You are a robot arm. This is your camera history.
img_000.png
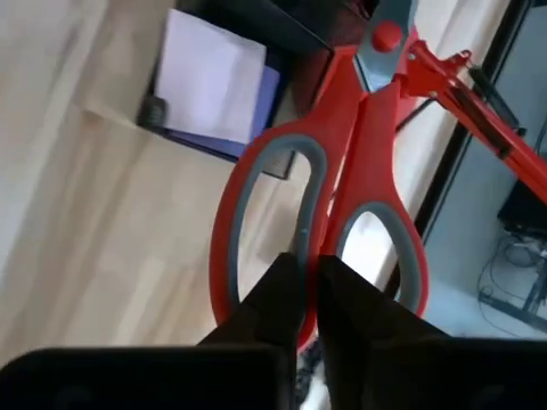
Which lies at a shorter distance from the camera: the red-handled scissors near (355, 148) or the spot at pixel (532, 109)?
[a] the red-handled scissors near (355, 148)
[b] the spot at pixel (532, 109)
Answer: a
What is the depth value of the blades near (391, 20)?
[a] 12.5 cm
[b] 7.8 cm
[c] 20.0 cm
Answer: a
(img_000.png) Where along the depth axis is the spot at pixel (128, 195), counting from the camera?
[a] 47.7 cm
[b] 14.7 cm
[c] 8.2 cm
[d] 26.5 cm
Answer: d
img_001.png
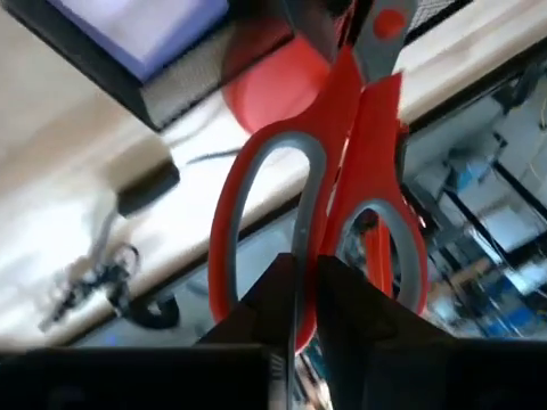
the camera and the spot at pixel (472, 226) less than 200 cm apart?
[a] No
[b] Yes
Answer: a
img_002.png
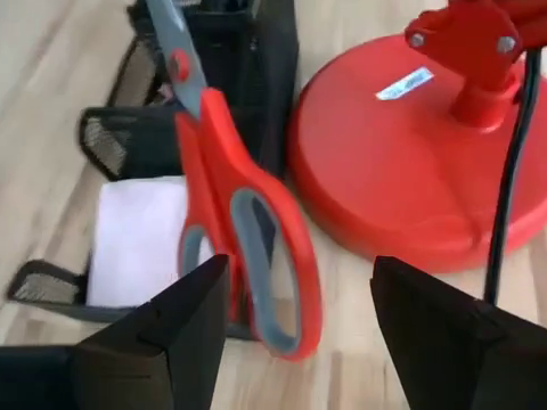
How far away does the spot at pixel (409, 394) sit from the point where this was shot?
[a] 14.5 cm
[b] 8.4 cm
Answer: b
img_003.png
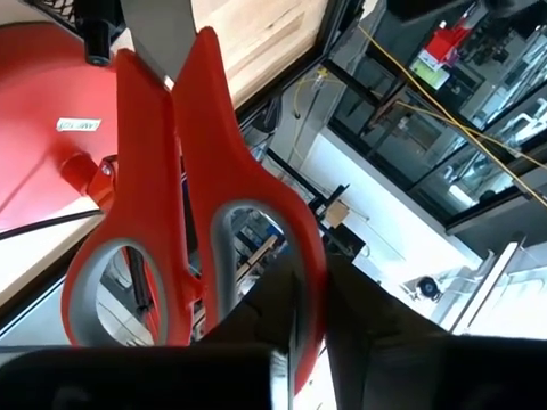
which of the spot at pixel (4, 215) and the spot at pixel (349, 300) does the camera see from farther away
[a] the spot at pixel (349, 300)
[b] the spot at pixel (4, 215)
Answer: b
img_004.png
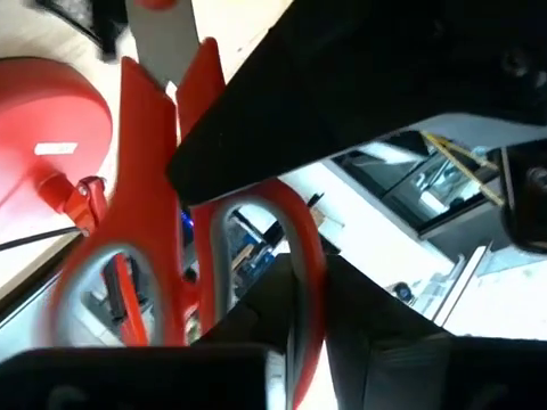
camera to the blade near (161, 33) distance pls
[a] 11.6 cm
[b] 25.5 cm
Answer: a
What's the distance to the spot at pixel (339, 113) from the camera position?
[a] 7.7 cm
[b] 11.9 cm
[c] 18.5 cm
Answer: a
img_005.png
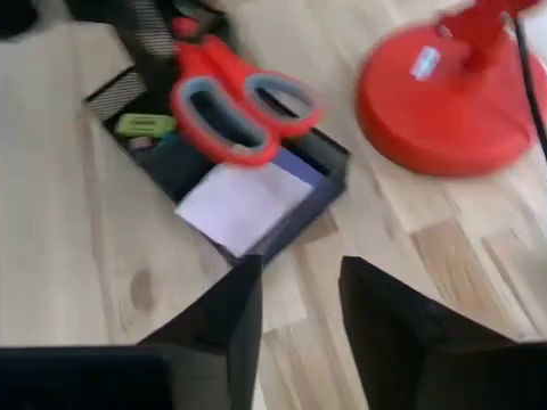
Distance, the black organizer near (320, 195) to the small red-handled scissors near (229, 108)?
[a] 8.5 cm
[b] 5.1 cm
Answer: a
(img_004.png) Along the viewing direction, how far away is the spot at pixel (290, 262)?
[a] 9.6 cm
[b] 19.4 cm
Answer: a
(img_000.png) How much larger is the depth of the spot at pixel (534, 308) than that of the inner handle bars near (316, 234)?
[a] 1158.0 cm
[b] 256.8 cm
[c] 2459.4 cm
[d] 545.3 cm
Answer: b
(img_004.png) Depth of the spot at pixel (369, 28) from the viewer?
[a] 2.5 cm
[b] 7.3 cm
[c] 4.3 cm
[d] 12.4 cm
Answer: b
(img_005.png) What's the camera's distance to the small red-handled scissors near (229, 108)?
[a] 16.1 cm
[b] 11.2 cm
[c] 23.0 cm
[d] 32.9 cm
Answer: c
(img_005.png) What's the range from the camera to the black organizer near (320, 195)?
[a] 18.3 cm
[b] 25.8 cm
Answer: b
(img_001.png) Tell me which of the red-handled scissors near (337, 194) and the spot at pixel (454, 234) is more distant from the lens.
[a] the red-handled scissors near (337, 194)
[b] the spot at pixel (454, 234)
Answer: b
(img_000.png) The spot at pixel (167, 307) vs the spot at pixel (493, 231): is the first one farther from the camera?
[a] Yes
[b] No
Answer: b
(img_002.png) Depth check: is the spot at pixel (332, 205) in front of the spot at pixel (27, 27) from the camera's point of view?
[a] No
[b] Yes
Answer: b
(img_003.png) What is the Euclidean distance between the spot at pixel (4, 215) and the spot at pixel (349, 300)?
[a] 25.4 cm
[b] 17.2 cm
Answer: a
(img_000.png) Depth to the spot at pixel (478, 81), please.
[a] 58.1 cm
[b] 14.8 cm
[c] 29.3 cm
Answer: c
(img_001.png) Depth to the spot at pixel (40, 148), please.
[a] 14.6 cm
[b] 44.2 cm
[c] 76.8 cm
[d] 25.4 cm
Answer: d
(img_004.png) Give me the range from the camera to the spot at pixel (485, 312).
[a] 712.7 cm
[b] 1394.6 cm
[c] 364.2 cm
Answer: c
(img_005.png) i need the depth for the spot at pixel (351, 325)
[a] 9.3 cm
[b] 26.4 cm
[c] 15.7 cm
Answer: a
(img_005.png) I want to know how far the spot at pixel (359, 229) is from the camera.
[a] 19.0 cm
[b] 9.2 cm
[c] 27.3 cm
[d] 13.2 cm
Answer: c
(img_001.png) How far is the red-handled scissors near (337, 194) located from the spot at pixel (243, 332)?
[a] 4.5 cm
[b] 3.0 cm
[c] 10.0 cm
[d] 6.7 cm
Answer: d
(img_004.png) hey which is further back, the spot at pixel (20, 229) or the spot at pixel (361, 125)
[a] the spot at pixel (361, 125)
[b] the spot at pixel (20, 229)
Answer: b
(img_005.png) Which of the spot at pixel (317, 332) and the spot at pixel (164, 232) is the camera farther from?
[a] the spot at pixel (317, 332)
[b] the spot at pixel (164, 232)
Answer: b
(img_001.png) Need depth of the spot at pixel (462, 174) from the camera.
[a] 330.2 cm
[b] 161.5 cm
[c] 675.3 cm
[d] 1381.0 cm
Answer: a
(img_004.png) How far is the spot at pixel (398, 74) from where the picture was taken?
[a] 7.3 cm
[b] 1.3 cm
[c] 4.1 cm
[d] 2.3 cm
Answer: a
